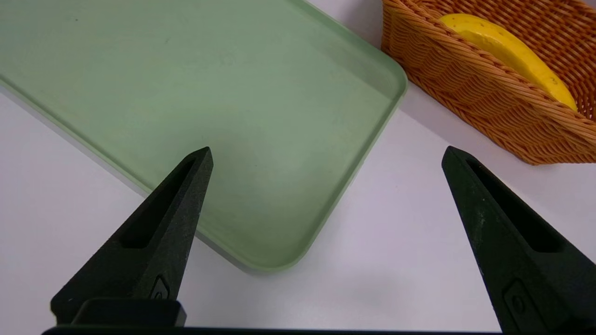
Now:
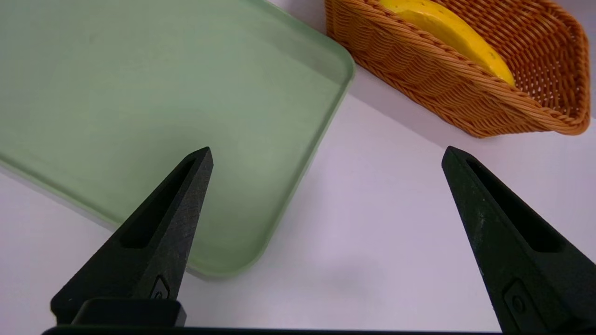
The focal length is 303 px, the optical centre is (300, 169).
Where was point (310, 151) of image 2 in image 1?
[357, 161]
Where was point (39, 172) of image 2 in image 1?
[112, 156]
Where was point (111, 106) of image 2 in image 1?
[178, 102]
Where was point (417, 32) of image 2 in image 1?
[477, 52]
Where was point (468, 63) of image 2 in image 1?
[529, 86]
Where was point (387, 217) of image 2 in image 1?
[429, 235]
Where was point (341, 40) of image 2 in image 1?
[395, 56]
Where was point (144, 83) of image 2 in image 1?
[208, 84]
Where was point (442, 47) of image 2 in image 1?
[502, 68]
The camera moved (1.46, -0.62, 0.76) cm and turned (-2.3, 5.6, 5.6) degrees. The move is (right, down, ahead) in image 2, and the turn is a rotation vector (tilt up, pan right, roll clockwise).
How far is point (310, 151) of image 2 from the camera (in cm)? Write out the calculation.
Match in image 1: (357, 161)
Lens distortion: small
Without the rotation = (357, 161) rotated by (2.3, -5.6, -5.6) degrees = (325, 145)
Parallax in x = 325 - 310 = 15 px
Pixels from centre = 325 - 300 = 25 px
Depth = (focal length × move right - pixels from centre × move ahead) / parallax = (303 × 1.46 - 25 × 0.76) / 15 = (442.38 - 19) / 15 = 423.38 / 15 = 28.2 cm
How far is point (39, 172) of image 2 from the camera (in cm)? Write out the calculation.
Match in image 1: (112, 156)
Lens distortion: small
Without the rotation = (112, 156) rotated by (2.3, -5.6, -5.6) degrees = (67, 164)
Parallax in x = 67 - 39 = 28 px
Pixels from centre = 67 - 300 = -233 px
Depth = (focal length × move right - pixels from centre × move ahead) / parallax = (303 × 1.46 - (-233) × 0.76) / 28 = (442.38 - (-177.08)) / 28 = 619.46 / 28 = 22.1 cm
